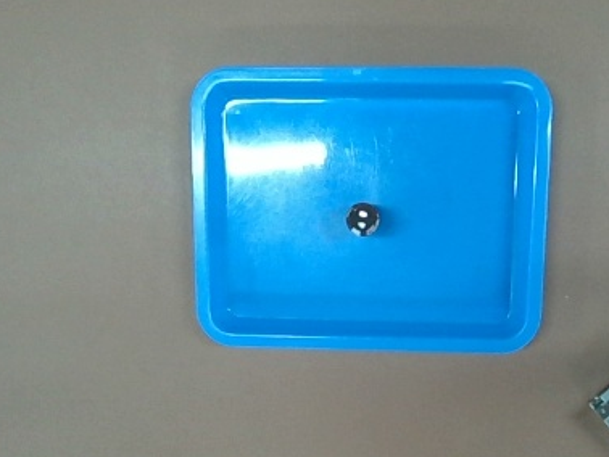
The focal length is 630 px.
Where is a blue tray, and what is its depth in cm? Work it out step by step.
Position in the image: (498, 311)
Edges: (194, 206), (548, 211)
Size in pixels = √((548 − 194)² + (211 − 206)²) = 354 px
True size ≈ 33.8 cm
Depth = focal length × true size / size in pixels = 630 × 33.8 / 354 = 60.2 cm
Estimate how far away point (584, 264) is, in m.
0.618
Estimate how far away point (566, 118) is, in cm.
59.6
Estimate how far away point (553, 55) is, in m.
0.587
